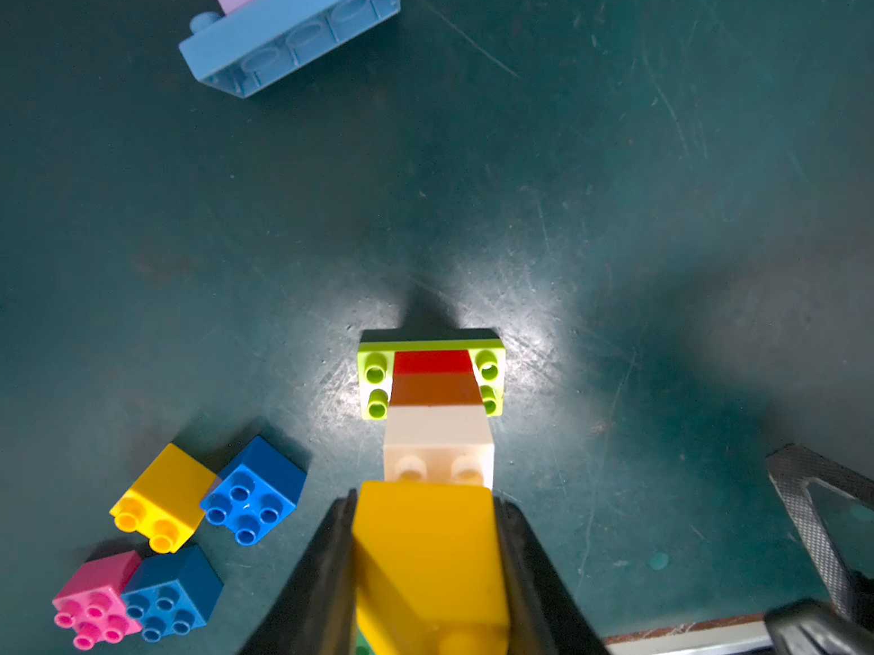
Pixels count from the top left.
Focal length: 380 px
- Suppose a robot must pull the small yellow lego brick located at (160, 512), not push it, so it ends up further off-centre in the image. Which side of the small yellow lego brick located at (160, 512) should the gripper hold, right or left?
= left
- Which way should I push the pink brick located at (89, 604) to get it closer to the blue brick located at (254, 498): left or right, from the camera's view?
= right
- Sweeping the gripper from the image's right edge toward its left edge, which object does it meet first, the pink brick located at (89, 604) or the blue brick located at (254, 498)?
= the blue brick
